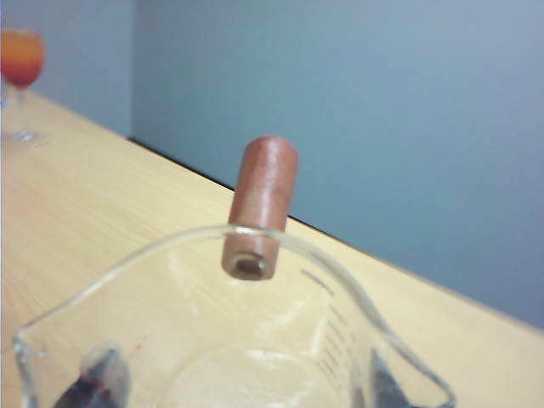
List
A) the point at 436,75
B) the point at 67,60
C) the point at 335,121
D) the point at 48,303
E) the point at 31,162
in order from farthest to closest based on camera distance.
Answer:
the point at 67,60, the point at 335,121, the point at 436,75, the point at 31,162, the point at 48,303

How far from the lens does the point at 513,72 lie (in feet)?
4.149

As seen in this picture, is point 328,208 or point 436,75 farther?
point 328,208

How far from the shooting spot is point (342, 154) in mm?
1704

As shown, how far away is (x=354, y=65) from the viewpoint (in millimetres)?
1554

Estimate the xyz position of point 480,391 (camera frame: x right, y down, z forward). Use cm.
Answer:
(19.9, 18.4, 37.8)

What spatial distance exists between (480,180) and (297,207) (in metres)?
0.831

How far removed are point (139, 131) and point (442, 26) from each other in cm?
196.8

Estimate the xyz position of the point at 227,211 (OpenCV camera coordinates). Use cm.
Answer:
(-7.8, 1.3, 60.5)

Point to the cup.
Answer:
[256,348]

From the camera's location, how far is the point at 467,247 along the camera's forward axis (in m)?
1.531

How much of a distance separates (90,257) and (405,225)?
1.425 m

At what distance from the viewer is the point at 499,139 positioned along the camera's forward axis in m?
1.353

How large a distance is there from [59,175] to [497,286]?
1.542 m

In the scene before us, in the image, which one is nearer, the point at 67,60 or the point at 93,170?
the point at 93,170

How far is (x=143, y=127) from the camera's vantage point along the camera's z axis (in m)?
2.579

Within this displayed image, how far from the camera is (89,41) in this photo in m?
2.160

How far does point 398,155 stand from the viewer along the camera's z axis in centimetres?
157.3
